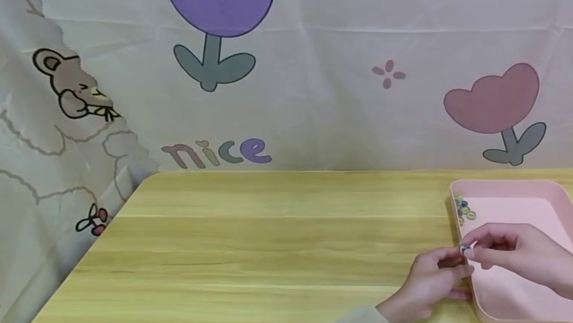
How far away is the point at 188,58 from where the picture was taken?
55.2 centimetres

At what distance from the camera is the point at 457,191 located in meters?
0.544

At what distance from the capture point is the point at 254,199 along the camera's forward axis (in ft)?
2.108

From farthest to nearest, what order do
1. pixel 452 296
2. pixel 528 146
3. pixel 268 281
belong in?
pixel 528 146 → pixel 268 281 → pixel 452 296

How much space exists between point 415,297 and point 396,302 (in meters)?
0.023

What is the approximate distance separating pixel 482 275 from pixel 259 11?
50.5cm

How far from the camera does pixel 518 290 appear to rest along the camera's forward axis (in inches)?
15.87

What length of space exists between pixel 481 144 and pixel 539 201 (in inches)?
5.77

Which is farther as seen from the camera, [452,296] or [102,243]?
[102,243]

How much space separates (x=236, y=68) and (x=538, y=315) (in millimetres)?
560

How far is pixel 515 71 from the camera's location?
47.4 cm

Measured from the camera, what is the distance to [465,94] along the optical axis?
0.510 m

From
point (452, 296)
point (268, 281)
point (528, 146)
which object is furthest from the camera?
point (528, 146)

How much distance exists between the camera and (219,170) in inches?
28.51

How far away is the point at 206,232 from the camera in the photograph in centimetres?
58.2

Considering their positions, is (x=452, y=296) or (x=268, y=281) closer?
(x=452, y=296)

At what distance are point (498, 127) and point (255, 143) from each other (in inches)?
17.17

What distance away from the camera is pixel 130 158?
715 mm

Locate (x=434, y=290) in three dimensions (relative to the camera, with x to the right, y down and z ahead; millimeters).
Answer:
(167, 164, 360)

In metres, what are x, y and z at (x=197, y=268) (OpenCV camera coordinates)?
(-0.128, 0.175, 0.525)

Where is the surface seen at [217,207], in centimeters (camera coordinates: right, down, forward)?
(-11.9, 9.2, 63.4)

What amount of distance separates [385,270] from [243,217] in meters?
0.259
